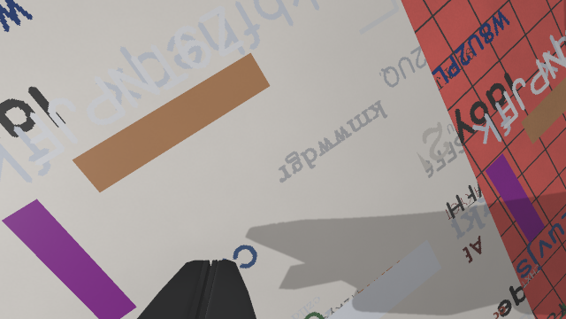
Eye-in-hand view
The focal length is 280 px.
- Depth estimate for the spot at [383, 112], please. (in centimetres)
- approximately 11.9 centimetres
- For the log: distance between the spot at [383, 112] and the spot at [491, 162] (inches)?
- approximately 2.6 inches
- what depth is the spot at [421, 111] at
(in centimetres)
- approximately 12.3 centimetres
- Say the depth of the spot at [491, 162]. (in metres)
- approximately 0.138 metres
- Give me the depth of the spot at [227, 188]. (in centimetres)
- approximately 10.7 centimetres
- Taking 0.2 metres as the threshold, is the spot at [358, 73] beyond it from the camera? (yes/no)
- no
